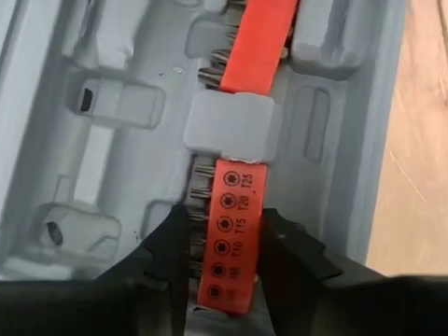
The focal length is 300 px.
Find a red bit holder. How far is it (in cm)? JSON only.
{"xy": [267, 19], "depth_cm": 11.1}
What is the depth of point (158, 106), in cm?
12.1
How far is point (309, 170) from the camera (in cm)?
11.5
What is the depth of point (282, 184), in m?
0.114
